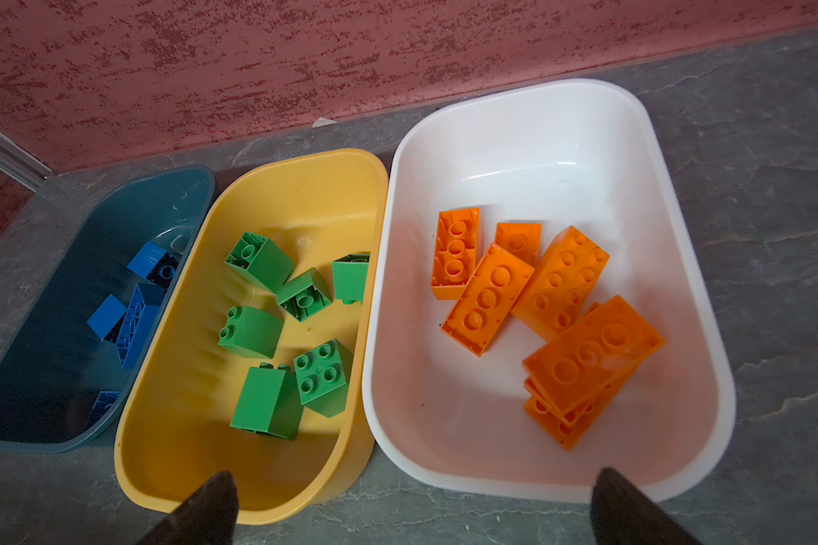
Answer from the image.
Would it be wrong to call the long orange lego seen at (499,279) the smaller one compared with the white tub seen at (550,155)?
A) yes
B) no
B
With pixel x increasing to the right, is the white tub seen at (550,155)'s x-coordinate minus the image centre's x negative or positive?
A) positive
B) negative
A
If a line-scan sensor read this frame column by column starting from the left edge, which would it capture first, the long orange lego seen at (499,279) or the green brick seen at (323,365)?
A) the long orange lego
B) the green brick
B
